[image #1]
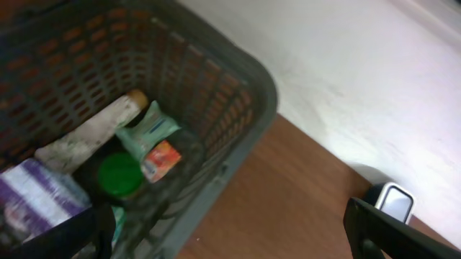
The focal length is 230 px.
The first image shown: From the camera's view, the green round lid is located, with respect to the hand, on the left.
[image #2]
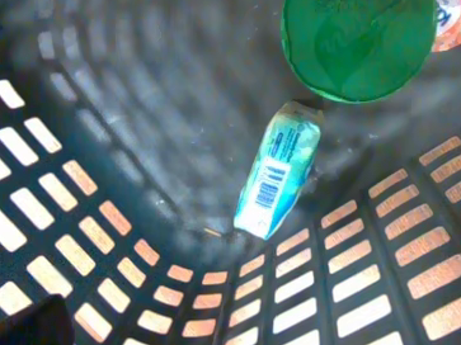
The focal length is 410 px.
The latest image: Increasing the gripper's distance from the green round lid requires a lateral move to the left.
